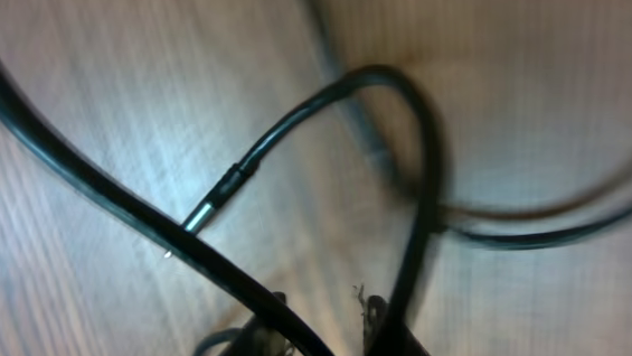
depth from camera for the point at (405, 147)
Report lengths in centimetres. 12.2 centimetres
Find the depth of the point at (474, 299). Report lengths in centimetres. 13.3 centimetres
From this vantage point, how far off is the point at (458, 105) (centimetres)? 11.5 centimetres
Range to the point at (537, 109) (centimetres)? 11.1 centimetres
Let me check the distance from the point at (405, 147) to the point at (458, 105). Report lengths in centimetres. 2.1 centimetres
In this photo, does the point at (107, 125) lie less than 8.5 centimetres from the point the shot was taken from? no
